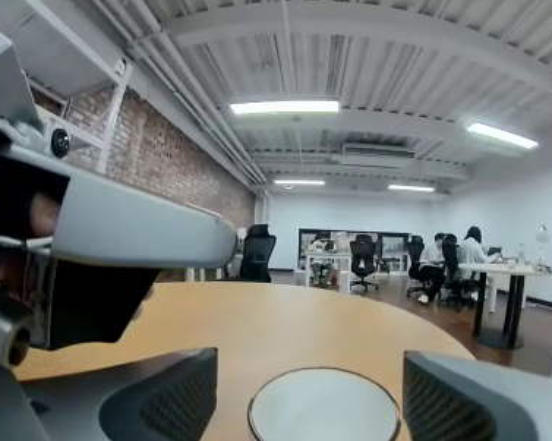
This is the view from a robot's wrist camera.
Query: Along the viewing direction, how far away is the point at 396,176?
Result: 13.4 feet
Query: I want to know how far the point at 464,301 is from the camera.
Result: 7.0 feet
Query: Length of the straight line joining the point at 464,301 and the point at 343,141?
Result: 10.4 feet
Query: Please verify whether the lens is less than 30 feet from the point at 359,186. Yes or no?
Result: Yes
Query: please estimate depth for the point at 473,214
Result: 10.6 feet
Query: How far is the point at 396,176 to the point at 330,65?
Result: 9.3 feet
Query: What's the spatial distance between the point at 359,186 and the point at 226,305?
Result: 14.3 feet
